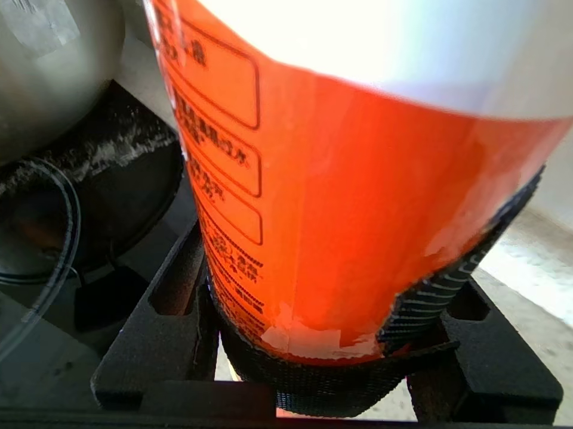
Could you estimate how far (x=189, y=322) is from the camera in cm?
7.7

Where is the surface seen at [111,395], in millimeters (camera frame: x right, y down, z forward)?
(-29, 30, 62)

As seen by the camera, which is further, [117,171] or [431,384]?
[117,171]

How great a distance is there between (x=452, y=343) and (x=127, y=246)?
20.9 centimetres

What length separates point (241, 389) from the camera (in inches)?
2.41

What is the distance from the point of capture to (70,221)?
0.25 m

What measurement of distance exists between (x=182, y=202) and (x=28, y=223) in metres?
0.10

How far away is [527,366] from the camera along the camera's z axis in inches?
2.79

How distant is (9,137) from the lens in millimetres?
256

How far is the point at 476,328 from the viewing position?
0.08 metres

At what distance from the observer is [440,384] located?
7.6cm

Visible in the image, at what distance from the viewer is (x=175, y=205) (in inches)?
10.12

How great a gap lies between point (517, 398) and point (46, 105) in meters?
0.30

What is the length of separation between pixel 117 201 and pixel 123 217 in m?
0.01

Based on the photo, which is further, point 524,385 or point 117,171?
point 117,171

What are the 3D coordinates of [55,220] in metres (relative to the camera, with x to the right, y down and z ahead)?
(-0.152, 0.004, 0.249)

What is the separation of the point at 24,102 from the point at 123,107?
84 millimetres

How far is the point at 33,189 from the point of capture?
265 millimetres

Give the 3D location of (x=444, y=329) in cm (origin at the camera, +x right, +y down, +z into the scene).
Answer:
(3.1, 2.2, 7.7)

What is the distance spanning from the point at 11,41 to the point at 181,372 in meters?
0.24

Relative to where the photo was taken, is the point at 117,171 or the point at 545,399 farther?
the point at 117,171
